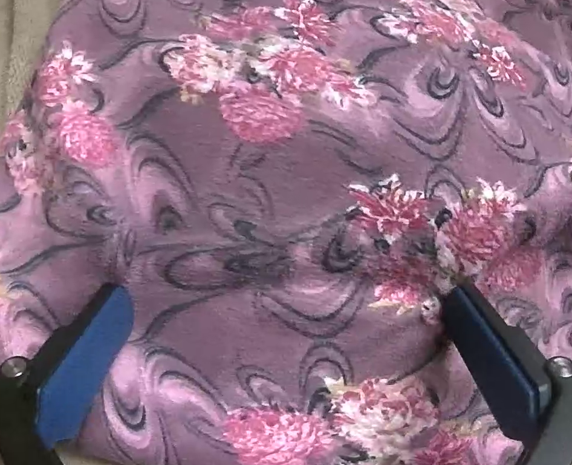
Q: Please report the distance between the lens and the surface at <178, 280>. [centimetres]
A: Roughly 10.4 centimeters
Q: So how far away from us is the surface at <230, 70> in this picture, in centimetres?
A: Roughly 10.8 centimeters
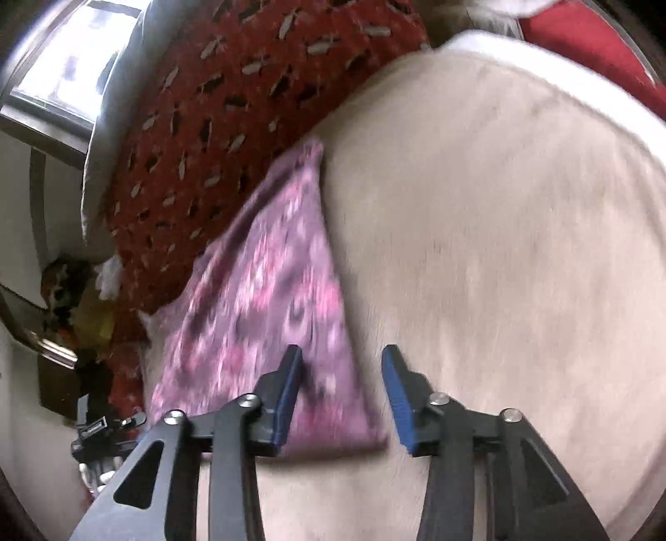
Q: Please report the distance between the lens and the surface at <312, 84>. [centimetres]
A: Roughly 28.0 centimeters
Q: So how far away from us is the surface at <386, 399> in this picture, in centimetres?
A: Roughly 10.6 centimeters
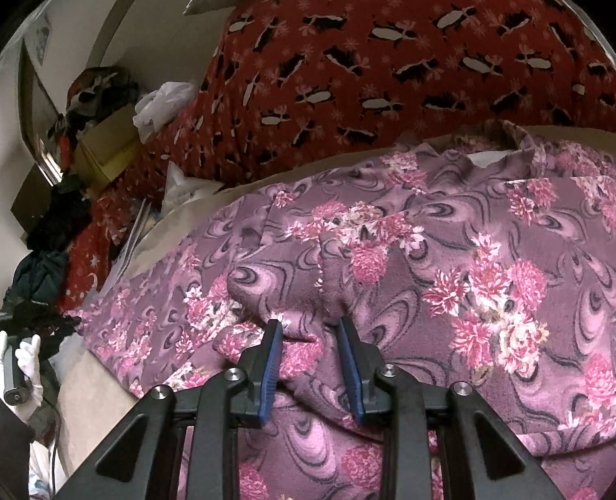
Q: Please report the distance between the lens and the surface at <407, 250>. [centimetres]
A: Roughly 11.2 centimeters
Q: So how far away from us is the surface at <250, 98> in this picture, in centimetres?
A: Roughly 31.9 centimeters
